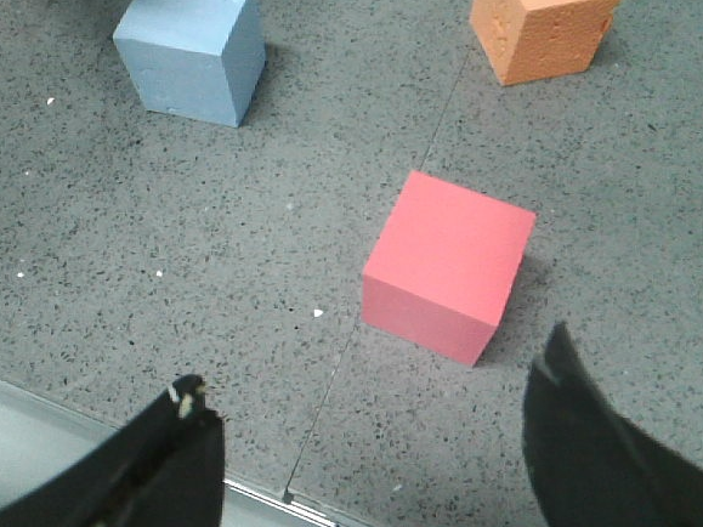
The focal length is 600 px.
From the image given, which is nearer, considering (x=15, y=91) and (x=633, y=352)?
(x=633, y=352)

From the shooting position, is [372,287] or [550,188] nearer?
[372,287]

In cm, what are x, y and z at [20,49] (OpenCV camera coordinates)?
(-21.9, -14.2, 39.7)

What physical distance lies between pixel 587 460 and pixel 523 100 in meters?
0.329

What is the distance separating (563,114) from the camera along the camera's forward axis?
0.374m

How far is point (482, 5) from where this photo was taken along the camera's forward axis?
0.384 meters

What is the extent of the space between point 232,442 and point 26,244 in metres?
0.162

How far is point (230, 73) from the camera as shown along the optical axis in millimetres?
336

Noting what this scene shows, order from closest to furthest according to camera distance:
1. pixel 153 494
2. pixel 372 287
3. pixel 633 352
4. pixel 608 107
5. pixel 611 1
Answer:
pixel 153 494
pixel 372 287
pixel 633 352
pixel 611 1
pixel 608 107

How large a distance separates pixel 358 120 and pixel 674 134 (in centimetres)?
19.4

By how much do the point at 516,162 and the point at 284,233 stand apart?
0.476 feet

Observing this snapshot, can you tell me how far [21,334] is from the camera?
0.309m

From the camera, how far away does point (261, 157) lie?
359 mm

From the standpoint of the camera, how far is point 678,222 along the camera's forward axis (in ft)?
1.111

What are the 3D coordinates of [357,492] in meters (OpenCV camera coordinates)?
(0.003, 0.104, 0.275)

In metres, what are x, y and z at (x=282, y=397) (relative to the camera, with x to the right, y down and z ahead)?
(-0.034, 0.065, 0.294)

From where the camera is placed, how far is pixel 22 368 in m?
0.301

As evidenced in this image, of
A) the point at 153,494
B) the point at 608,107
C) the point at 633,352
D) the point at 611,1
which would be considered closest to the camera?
the point at 153,494

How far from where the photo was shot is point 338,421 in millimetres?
289

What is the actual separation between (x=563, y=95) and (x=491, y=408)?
0.211 meters

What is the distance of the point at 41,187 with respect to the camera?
0.349m

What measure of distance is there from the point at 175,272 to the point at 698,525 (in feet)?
0.959

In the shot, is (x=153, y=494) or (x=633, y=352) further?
(x=633, y=352)
